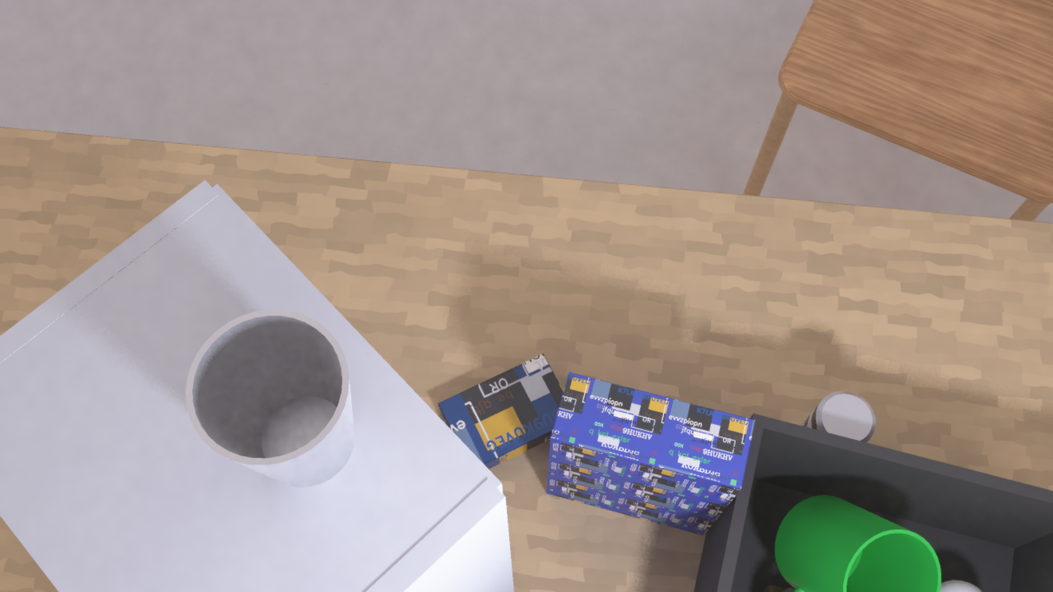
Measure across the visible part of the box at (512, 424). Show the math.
True size ≈ 8.1 cm
Edges: (490, 378), (525, 451)
Apparent size = sqrt((525 - 490)^2 + (451 - 378)^2) = 81 px
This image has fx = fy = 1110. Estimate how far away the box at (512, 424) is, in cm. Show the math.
Distance from the camera = focal length * true size / apparent size = 1110 * 8.1 / 81 = 111.0 cm
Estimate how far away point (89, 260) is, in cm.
119.2
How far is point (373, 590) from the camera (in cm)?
53.7
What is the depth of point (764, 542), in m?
1.074
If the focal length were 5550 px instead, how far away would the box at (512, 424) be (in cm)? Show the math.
Distance from the camera = focal length * true size / apparent size = 5550 * 8.1 / 81 = 555.0 cm
